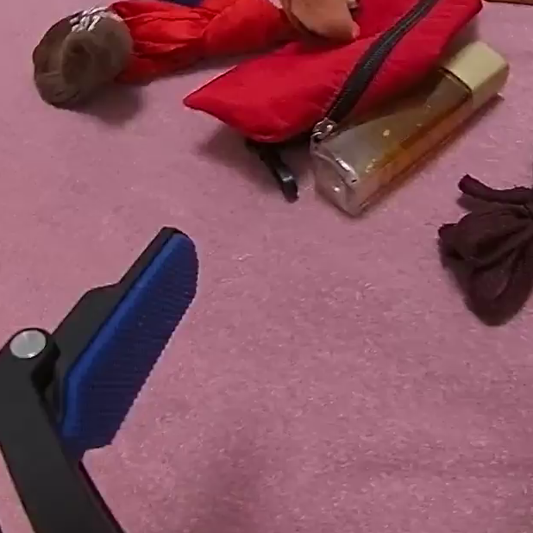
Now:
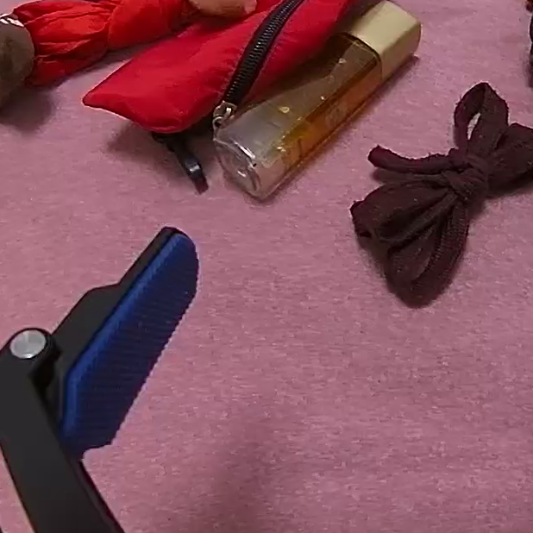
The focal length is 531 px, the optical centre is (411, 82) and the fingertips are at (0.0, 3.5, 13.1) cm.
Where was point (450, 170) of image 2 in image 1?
out of view
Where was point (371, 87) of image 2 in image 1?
[459, 120]
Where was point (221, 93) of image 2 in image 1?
[324, 110]
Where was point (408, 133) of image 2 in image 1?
[491, 165]
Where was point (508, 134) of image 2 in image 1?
out of view
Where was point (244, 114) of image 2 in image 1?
[344, 132]
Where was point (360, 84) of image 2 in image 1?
[452, 116]
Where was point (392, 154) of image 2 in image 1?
[479, 184]
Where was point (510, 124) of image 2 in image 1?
out of view
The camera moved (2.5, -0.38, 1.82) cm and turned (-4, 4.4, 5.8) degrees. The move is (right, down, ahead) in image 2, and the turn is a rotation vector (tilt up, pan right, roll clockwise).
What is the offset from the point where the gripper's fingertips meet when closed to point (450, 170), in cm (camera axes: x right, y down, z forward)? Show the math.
Match in image 1: out of view, so can't triangulate
Depth by eye: about 21.8 cm
Right of the camera = (x - centre x) * depth / focal length = (450 - 411) * 21.8 / 531 = 1.6 cm
Down from the camera = (y - centre y) * depth / focal length = (170 - 82) * 21.8 / 531 = 3.6 cm
Offset = (right, down, depth) - fingertips = (1.6, 3.6, 21.8) - (0.0, 3.5, 13.1) = (1.6, 0.1, 8.7) cm
Between the fingers? no
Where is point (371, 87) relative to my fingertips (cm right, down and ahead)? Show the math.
Match in image 1: (459, 120)
Lens distortion: small
With the camera's turn undone = (459, 120) rotated by (4, -4.4, -5.8) degrees = (420, 80)
Shift in x = 420 - 371 = 49 px
Pixels from centre = 420 - 411 = 9 px
Depth = (focal length * move right - pixels from centre * move ahead) / shift = (531 * 2.5 - 9 * 1.82) / 49 = (1327.5 - 16.38) / 49 = 1311.12 / 49 = 26.8 cm
Right of the camera = (x - centre x) * depth / focal length = (371 - 411) * 26.8 / 531 = -2.0 cm
Down from the camera = (y - centre y) * depth / focal length = (87 - 82) * 26.8 / 531 = 0.3 cm
Offset = (right, down, depth) - fingertips = (-2.0, 0.3, 26.8) - (0.0, 3.5, 13.1) = (-2.0, -3.2, 13.7) cm
Between the fingers? no
